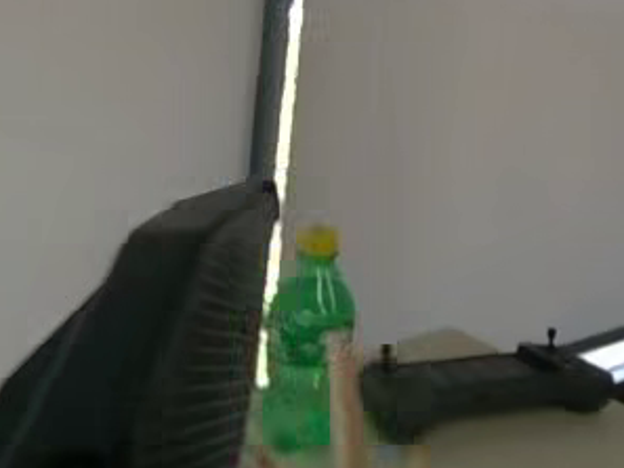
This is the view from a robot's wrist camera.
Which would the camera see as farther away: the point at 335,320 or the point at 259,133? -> The point at 259,133.
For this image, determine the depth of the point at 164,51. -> Around 85.7 centimetres.
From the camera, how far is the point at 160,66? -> Around 86.0 centimetres.
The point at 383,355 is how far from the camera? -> Around 70.7 centimetres.
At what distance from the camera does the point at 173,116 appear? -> Around 88.5 centimetres.
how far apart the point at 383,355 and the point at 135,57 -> Around 38.4 centimetres.
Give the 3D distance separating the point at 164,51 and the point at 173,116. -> Around 6.9 centimetres.
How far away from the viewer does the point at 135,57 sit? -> Around 83.8 centimetres.
